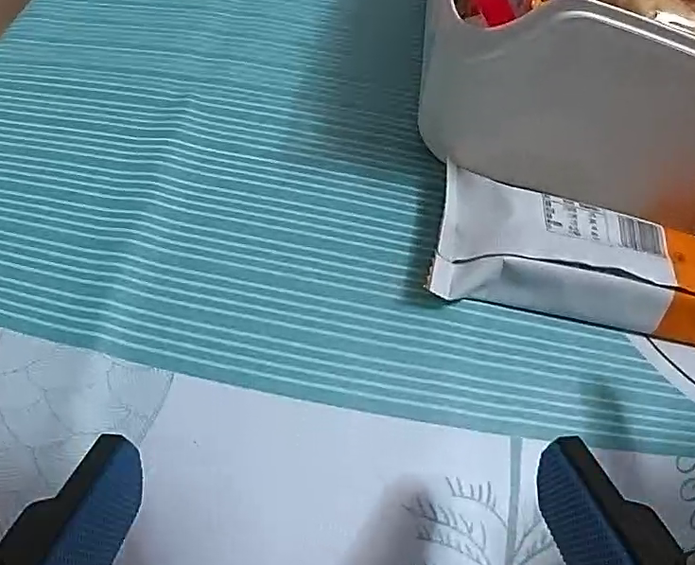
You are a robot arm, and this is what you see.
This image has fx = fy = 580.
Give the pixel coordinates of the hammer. I can't spot any hammer.
Relative to the spot at pixel (41, 531), how far back does the striped tablecloth at (183, 177) sit? (in inches) Round it. 4 inches
From this vantage point, how far off is the white-and-orange packet at (571, 263)? (in inches) Round it. 7 inches
I'd like the distance from the camera to the spot at pixel (222, 103). (in inches) Round it. 8 inches
Compute the depth of the spot at pixel (663, 401) in camera coordinates. (in inches) Round it. 7 inches
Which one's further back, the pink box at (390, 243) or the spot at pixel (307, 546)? I don't see the pink box anywhere in the frame.
